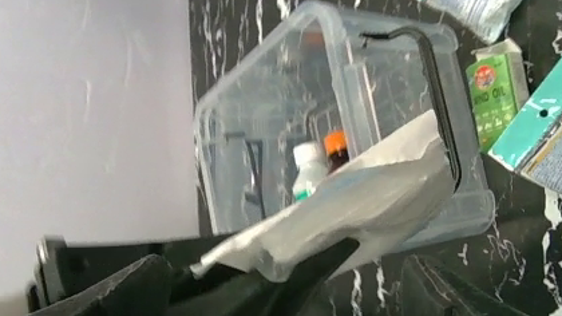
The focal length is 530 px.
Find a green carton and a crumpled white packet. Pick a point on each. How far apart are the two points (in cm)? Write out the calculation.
Green carton: pixel (498, 94), depth ≈ 33.1 cm
Crumpled white packet: pixel (372, 193), depth ≈ 18.1 cm
Difference in the image plane ≈ 11.7 cm
Depth difference = 33.1 - 18.1 = 15.0 cm
Straight-line distance = sqrt(difference in the image plane^2 + depth difference^2) = sqrt(11.7^2 + 15.0^2) = 19.0 cm
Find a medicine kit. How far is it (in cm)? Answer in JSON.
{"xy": [287, 79], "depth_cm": 43.3}
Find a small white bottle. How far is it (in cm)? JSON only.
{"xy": [309, 165], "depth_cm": 48.7}
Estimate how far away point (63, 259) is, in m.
0.206
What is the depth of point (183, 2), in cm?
77.0
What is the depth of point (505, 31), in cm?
34.7
